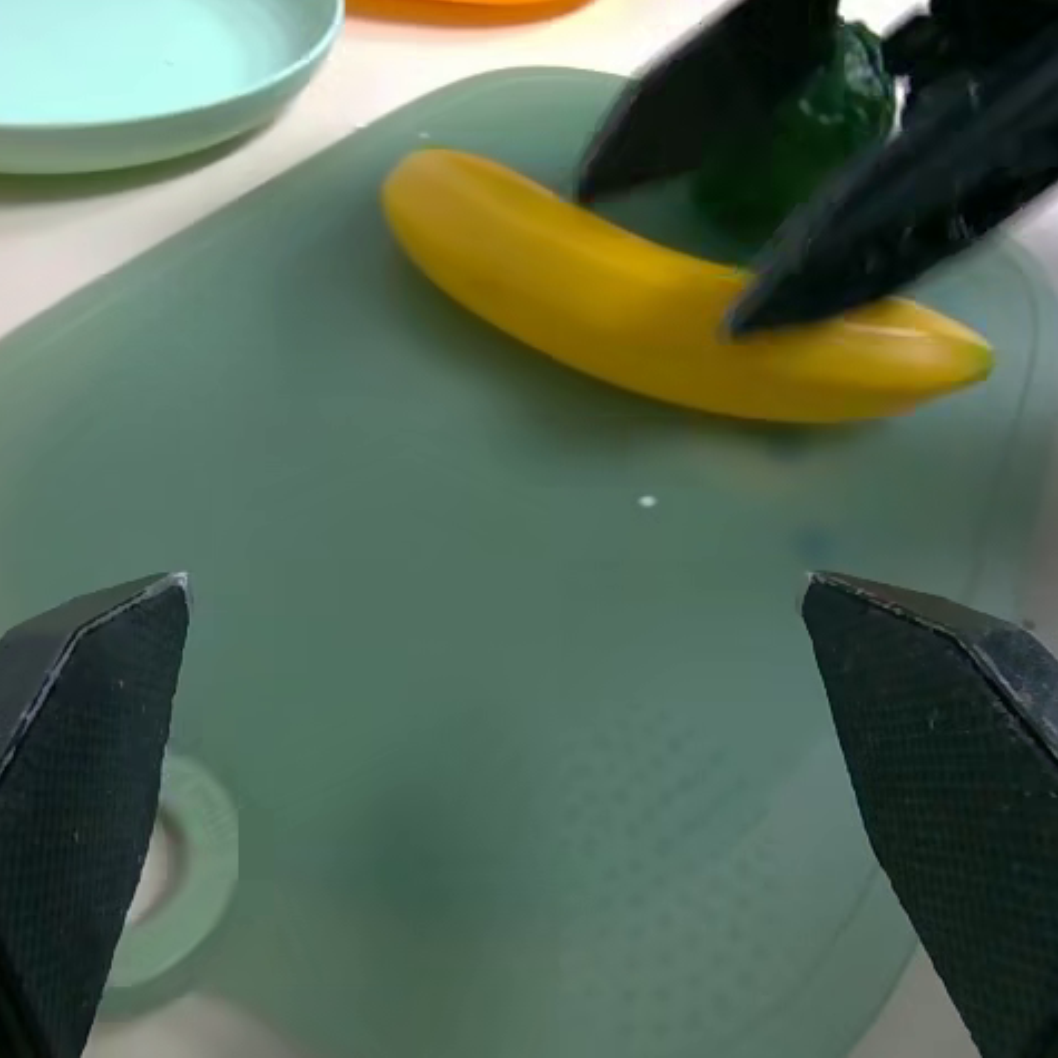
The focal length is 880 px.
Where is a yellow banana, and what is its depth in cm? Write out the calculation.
Position in the image: (627, 310)
Edge pixels: (387, 217), (928, 399)
Size in pixels = √((928 − 387)² + (399 − 217)²) = 571 px
Real size ≈ 13.3 cm
Depth = focal length × real size ÷ size in pixels = 880 × 13.3 ÷ 571 = 20.5 cm
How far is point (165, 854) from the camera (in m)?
0.132
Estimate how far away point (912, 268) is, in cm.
16.0
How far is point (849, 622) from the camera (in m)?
0.091
